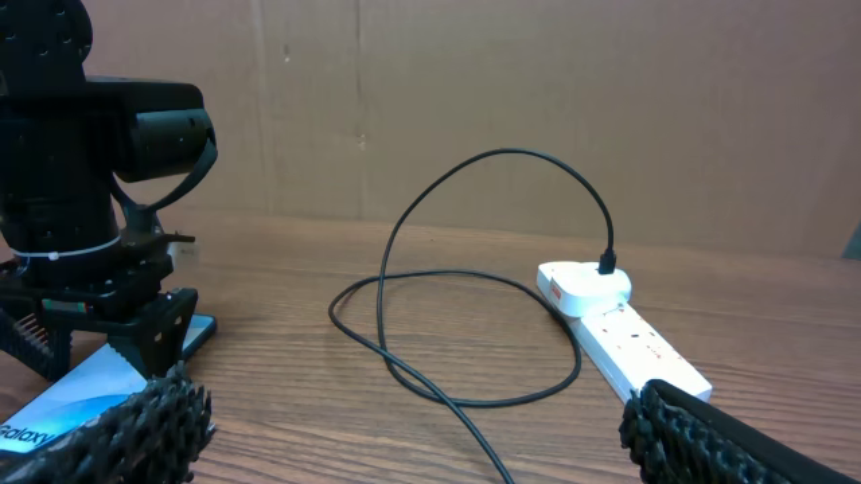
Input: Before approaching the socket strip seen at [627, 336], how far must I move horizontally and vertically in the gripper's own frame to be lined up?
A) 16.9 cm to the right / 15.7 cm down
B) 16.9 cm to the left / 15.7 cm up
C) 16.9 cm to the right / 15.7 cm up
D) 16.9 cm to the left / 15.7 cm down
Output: A
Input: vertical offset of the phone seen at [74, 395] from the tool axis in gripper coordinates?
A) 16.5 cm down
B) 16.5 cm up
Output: A
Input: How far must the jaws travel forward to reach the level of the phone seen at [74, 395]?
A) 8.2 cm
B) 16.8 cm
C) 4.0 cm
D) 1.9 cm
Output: B
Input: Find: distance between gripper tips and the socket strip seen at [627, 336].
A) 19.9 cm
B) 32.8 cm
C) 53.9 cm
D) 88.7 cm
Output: B
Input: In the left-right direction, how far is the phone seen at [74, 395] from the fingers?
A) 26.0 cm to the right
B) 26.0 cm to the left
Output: B
